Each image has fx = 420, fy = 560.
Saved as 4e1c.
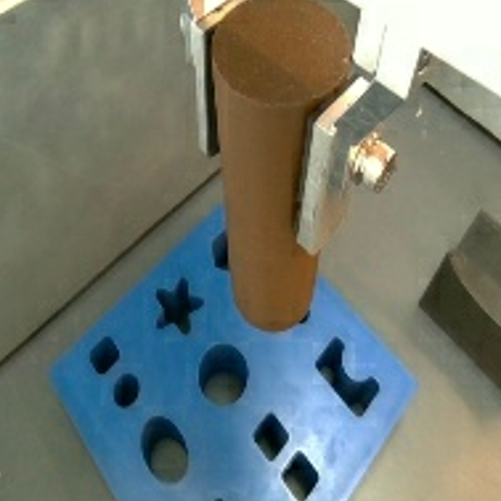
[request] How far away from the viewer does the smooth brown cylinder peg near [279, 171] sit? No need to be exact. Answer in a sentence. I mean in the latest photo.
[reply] The camera is 5 inches from the smooth brown cylinder peg near [279, 171].
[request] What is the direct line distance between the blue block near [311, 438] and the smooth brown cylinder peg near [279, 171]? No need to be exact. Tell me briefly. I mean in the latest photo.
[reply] Roughly 10 inches in a straight line.
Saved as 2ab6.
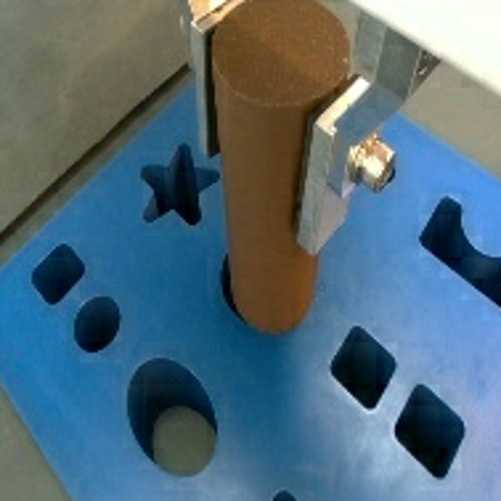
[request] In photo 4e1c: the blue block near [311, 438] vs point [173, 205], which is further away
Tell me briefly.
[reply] It would be point [173, 205].
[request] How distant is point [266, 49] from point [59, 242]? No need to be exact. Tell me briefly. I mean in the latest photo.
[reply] Somewhere around 6 inches.
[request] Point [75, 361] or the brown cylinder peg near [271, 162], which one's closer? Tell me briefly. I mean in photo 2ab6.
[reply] The closer one is the brown cylinder peg near [271, 162].
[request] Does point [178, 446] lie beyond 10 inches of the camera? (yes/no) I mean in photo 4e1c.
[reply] Yes
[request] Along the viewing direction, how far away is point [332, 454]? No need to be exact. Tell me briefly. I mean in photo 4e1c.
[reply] Roughly 13 inches from the viewpoint.
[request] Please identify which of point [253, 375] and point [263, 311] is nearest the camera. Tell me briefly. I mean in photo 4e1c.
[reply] Looks like point [263, 311].
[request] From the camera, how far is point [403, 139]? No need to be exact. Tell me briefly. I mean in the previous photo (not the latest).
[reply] Its depth is about 22 inches.
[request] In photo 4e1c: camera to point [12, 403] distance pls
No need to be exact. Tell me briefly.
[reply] The depth is 15 inches.
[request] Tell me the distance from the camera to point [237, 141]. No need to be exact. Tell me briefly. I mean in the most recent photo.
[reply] I'd say 5 inches.
